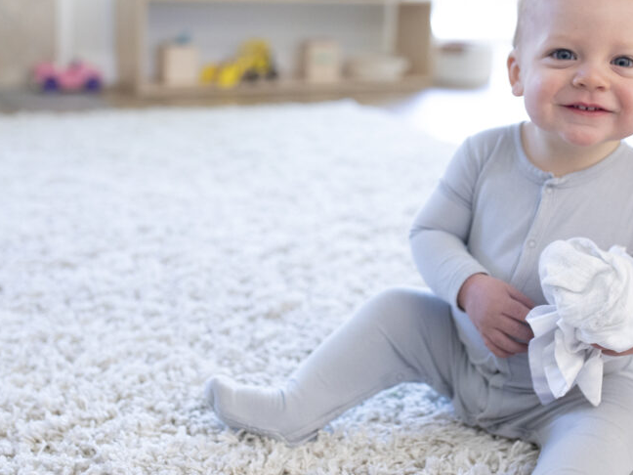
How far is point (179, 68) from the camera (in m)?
3.475
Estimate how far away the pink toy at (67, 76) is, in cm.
341.2
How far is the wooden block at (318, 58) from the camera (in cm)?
378.3
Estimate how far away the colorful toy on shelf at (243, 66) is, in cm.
362.5
